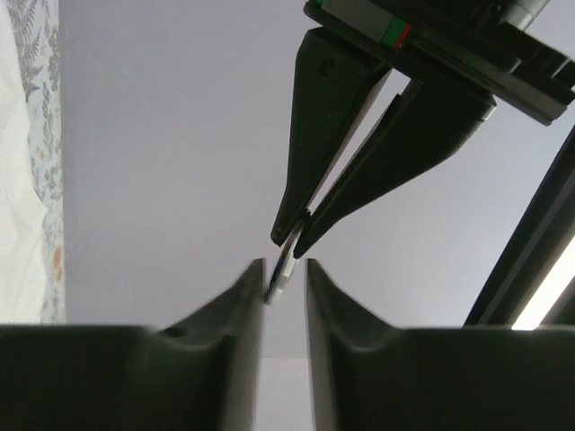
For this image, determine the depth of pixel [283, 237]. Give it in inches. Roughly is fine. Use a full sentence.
Pixel [283, 237] is at a depth of 6 inches.

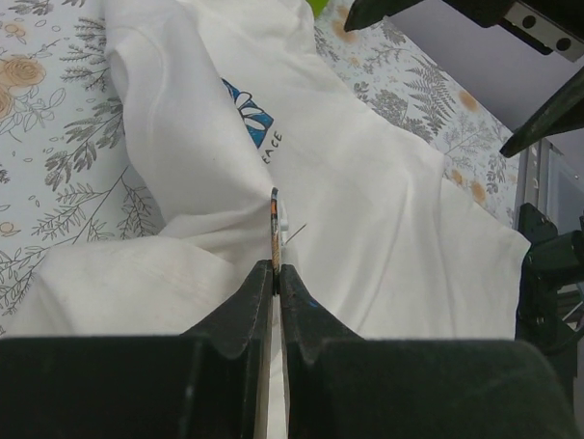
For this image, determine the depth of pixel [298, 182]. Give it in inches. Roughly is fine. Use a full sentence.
Pixel [298, 182] is at a depth of 15 inches.

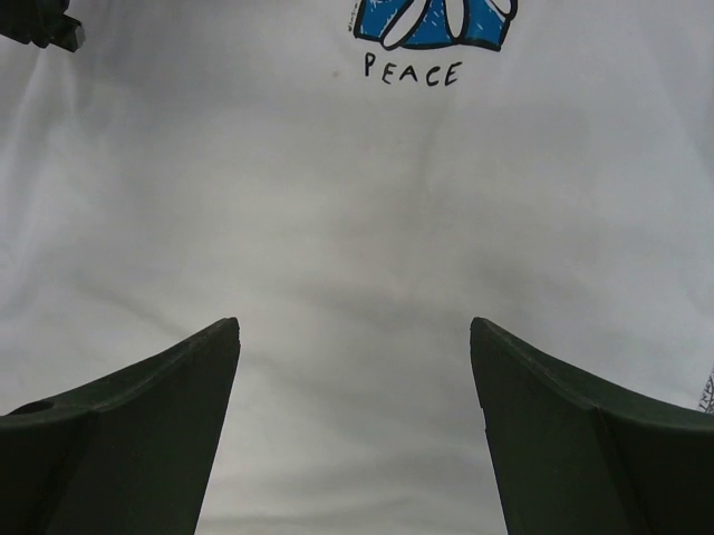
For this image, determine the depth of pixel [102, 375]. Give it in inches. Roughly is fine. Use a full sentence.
Pixel [102, 375] is at a depth of 12 inches.

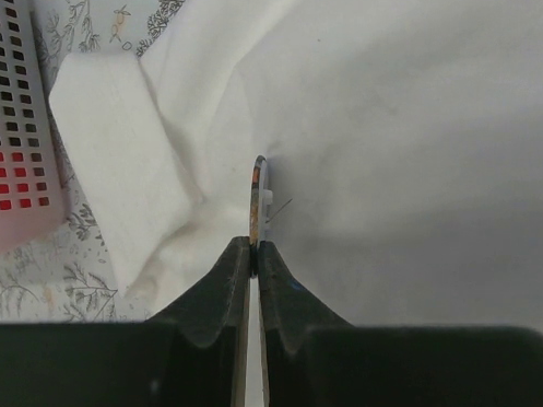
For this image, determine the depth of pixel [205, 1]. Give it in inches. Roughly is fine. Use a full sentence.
Pixel [205, 1] is at a depth of 7 inches.

